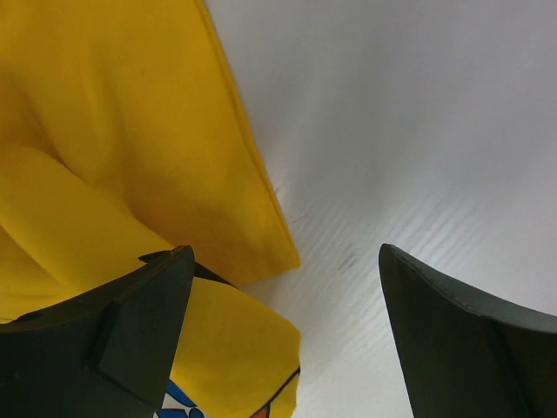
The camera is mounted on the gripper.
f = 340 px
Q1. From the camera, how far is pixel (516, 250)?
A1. The camera is separated from pixel (516, 250) by 18.0 cm.

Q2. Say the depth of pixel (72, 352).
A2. Pixel (72, 352) sits 6.6 cm from the camera.

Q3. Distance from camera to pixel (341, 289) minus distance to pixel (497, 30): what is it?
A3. Pixel (341, 289) sits deeper in the scene than pixel (497, 30), by 5.4 cm.

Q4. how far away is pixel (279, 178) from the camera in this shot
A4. The distance between the lens and pixel (279, 178) is 19.0 cm.

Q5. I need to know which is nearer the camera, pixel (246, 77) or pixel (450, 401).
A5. Weighing pixel (246, 77) against pixel (450, 401) for camera distance, the nearer is pixel (450, 401).

